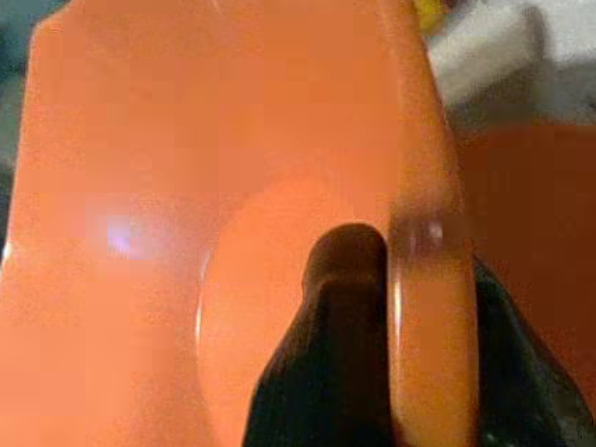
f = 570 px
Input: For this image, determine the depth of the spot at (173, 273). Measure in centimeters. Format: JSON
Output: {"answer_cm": 20.8}
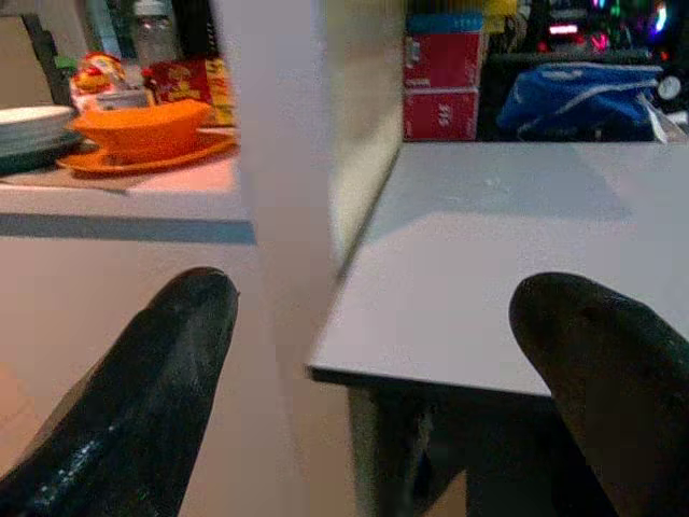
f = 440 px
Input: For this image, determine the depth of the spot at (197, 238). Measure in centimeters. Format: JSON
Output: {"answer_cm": 49.2}
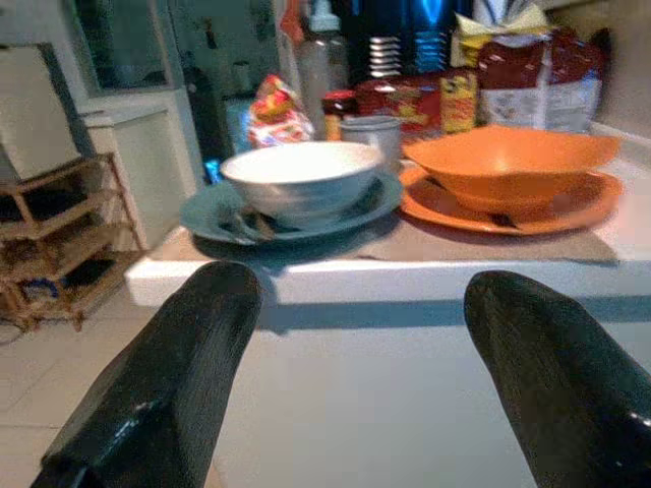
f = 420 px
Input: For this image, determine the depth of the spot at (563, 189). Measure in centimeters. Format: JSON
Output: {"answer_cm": 36.3}
